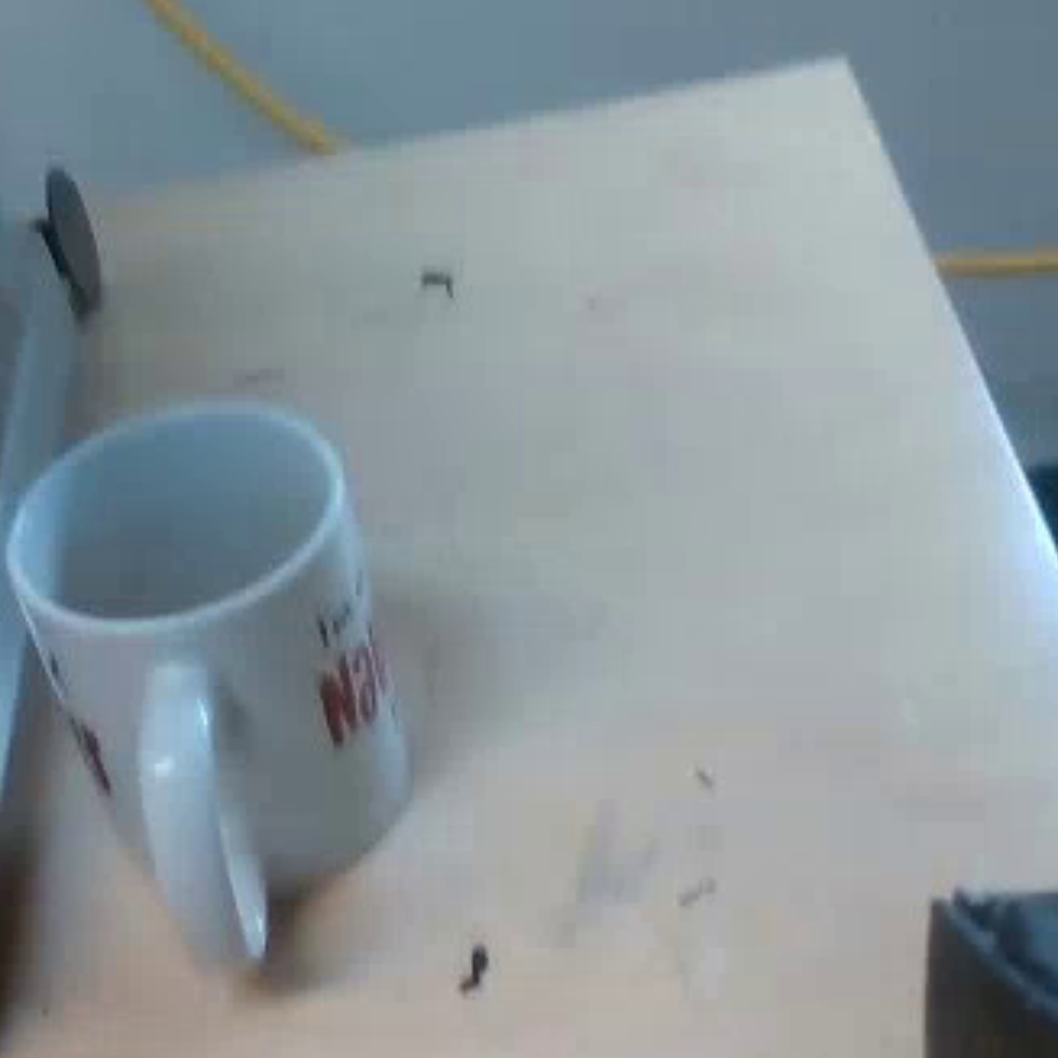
The white mug is roughly 7.5 centimetres across.
From the look of it, the white mug is 51.0 centimetres from the camera.
